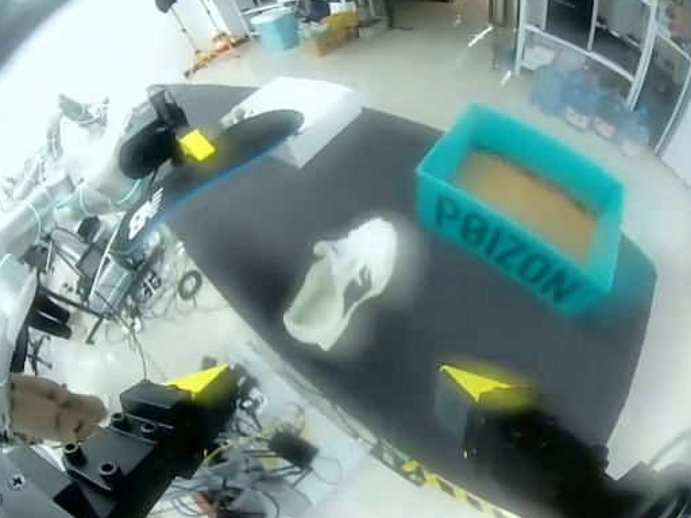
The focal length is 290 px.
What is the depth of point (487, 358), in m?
0.455
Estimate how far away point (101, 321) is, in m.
1.750
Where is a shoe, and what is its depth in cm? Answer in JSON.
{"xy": [352, 270], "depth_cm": 49.1}
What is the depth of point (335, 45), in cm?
258.7
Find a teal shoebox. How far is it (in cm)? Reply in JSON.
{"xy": [568, 283], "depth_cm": 37.1}
